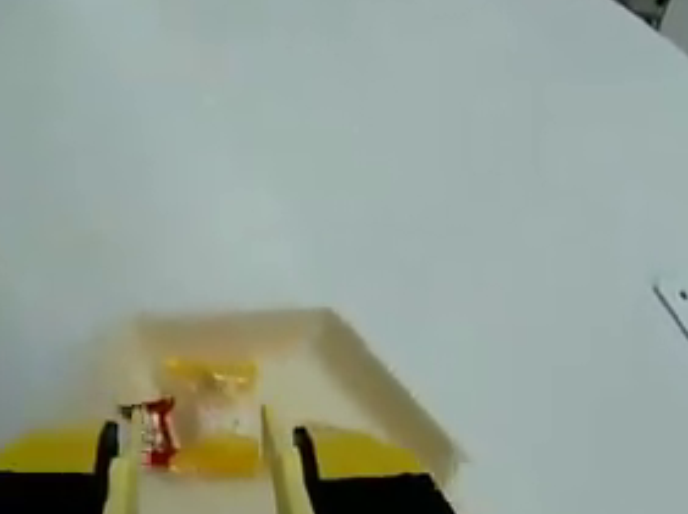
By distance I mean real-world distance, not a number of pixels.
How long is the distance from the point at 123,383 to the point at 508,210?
0.32 metres

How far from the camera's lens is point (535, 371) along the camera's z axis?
0.33 meters

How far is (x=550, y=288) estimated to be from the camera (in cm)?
37.6

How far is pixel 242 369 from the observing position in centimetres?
28.3

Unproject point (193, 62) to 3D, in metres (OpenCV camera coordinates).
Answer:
(-0.148, -0.199, 0.481)

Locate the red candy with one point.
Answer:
(152, 434)

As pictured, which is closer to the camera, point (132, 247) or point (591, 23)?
point (132, 247)

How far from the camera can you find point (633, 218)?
0.45 meters

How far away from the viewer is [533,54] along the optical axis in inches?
24.15

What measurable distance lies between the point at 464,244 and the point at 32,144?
367mm

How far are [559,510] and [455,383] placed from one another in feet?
0.37

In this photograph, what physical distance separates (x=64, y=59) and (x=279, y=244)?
0.33 meters

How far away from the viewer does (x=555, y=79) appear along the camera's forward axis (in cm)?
58.1

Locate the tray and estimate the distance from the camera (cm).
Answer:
(379,381), 28.1 cm

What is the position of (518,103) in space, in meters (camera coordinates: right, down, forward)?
(0.198, -0.159, 0.528)

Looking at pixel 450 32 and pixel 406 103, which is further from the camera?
pixel 450 32

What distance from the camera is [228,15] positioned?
55.5cm

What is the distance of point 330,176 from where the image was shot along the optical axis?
409 millimetres

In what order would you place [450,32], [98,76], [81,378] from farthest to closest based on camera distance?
[450,32] > [98,76] > [81,378]
